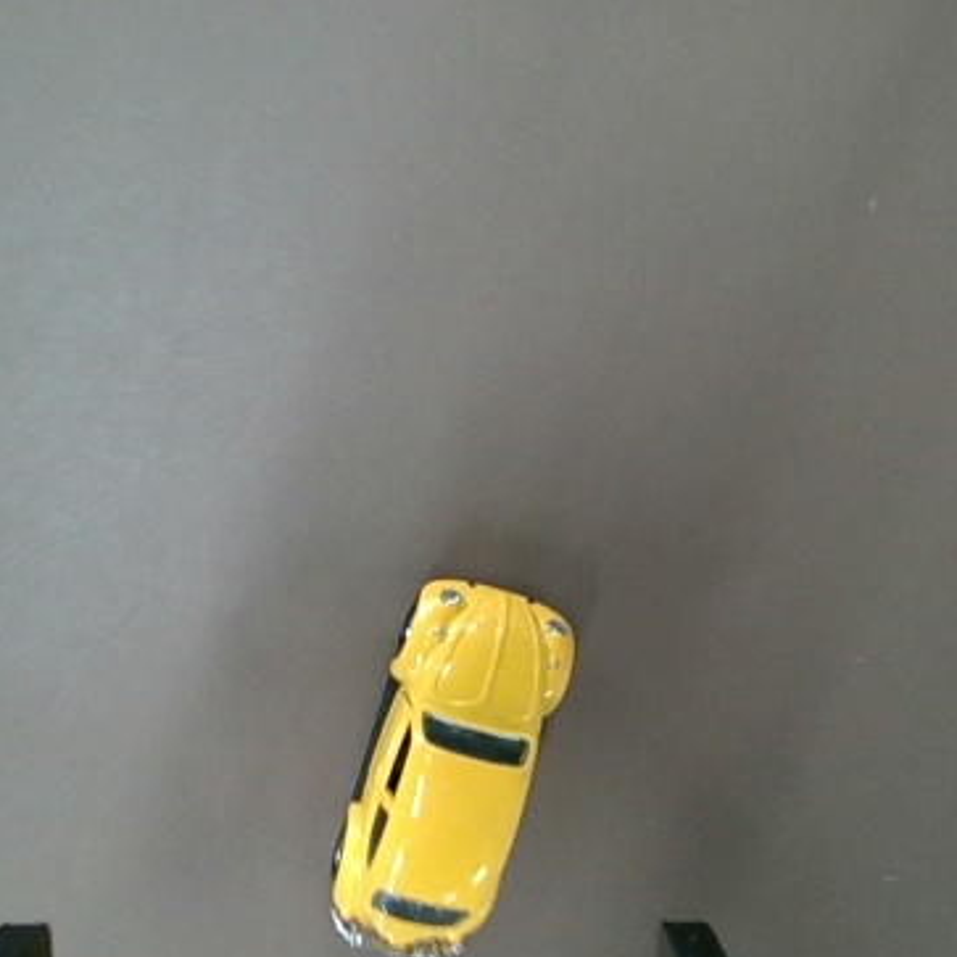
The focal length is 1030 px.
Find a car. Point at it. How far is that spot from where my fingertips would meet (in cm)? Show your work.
Where the fingertips would meet: pixel (357, 941), depth ≈ 16.4 cm
Car: pixel (454, 771), depth ≈ 27.2 cm
Forward = object depth − fingertip depth = 27.2 − 16.4 = 10.8 cm
Right of the fingertips ≈ 1.9 cm
Down from the fingertips ≈ -0.5 cm
Total distance = √(forward² + right² + down²) = √(10.8² + 1.9² + (-0.5)²) = 11.0 cm
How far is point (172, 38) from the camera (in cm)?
27.3
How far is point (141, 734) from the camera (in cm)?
29.4
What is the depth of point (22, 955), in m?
0.141
